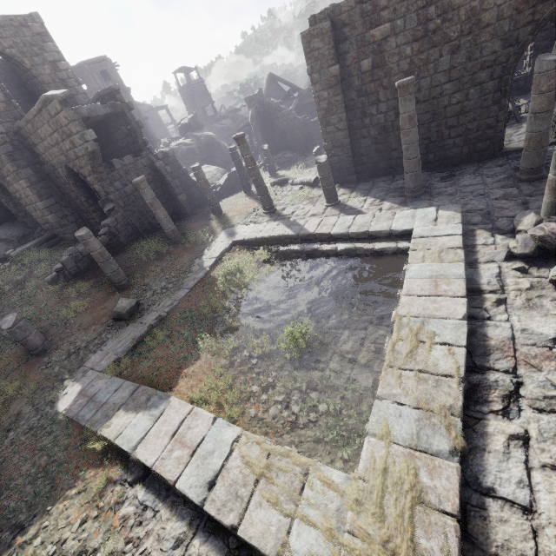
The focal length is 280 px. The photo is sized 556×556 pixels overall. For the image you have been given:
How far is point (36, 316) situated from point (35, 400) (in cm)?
424

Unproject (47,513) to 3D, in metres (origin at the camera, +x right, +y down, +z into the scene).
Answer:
(-4.34, 4.43, 5.23)

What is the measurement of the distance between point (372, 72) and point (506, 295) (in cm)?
1049

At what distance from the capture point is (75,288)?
11695 millimetres

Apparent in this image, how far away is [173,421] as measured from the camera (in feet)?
18.6

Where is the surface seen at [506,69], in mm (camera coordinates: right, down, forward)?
(8041, -7339, 9766)

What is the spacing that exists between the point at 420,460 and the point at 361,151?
13192mm

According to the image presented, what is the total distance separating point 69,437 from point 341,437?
6345 millimetres

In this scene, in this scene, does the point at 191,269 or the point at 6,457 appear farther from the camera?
the point at 191,269

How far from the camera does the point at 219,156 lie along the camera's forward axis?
93.5 ft

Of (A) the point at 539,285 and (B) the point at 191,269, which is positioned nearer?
(A) the point at 539,285

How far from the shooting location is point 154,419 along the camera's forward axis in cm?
587

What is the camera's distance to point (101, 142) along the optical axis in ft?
54.2

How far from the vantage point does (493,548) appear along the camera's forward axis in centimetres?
326

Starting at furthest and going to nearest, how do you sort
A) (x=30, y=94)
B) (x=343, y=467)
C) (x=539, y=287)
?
(x=30, y=94) → (x=539, y=287) → (x=343, y=467)

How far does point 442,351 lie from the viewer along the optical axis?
16.4 feet

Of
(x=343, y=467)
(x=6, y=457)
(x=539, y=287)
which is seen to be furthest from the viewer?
(x=6, y=457)

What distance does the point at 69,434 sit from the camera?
21.6 feet

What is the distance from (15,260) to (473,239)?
22.3 metres

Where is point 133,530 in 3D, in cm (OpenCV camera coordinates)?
(-239, 416, 459)

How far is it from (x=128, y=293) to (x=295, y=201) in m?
8.93

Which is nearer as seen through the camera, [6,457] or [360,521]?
[360,521]

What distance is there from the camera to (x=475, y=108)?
10.8m
